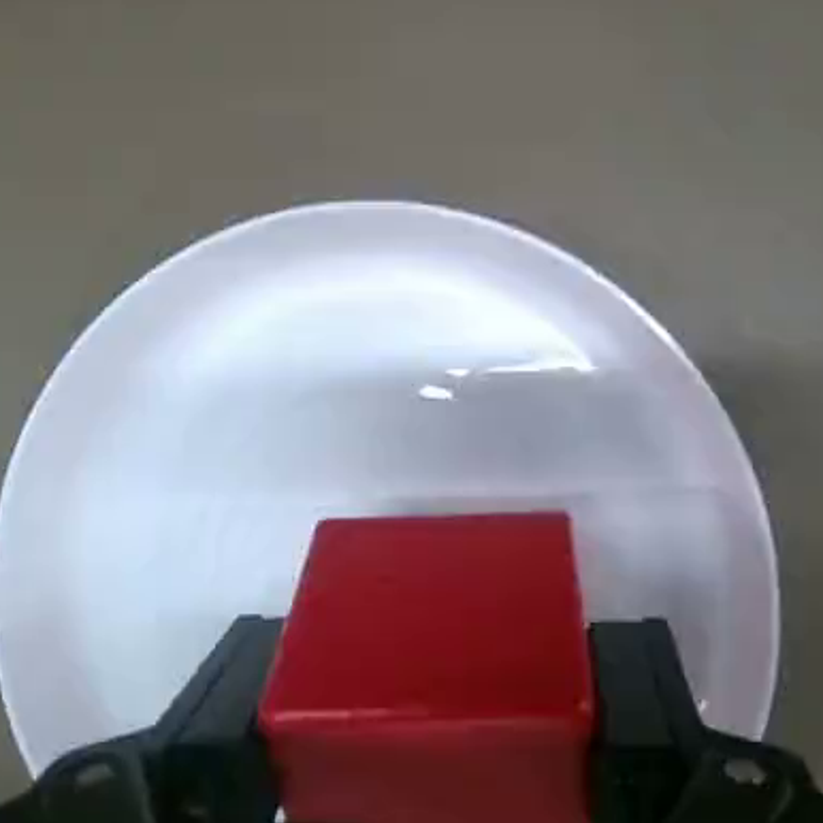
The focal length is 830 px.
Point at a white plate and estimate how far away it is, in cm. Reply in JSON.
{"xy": [241, 408], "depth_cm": 20.3}
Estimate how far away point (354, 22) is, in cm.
20.5
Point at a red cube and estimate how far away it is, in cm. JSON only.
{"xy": [433, 653], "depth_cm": 12.3}
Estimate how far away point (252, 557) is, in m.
0.203
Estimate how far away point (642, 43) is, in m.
0.198
